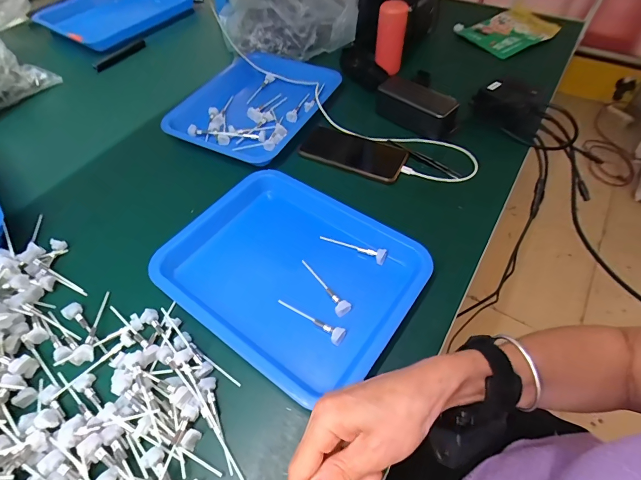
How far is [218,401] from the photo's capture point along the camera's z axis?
0.351 metres

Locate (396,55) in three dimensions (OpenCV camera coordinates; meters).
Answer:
(0.142, -0.346, 0.659)

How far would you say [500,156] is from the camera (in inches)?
22.68

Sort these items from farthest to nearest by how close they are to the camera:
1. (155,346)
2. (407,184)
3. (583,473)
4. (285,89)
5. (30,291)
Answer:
(285,89), (407,184), (30,291), (155,346), (583,473)

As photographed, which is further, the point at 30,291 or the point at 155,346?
the point at 30,291

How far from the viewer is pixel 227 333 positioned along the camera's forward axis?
0.366 meters

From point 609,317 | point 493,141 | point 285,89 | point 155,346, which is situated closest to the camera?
point 155,346

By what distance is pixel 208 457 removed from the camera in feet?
1.077

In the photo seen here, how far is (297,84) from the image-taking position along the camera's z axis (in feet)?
2.225

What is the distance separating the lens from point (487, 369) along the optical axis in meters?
0.268

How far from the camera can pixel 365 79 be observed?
2.241 feet

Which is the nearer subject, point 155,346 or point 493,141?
point 155,346

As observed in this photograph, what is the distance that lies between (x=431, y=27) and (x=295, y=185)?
22.53 inches

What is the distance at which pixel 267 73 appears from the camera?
696mm

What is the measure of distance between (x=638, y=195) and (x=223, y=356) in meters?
2.052

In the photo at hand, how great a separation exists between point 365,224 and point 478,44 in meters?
0.607

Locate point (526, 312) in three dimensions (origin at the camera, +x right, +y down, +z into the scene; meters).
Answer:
(0.731, 0.255, 1.248)

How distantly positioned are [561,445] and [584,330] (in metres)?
0.168

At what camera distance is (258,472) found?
31.5 centimetres

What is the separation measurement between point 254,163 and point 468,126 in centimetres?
35.1

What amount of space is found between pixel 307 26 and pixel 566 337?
680mm

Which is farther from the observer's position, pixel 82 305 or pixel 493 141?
pixel 493 141

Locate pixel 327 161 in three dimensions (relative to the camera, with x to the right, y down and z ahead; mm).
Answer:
(11, -125, 558)
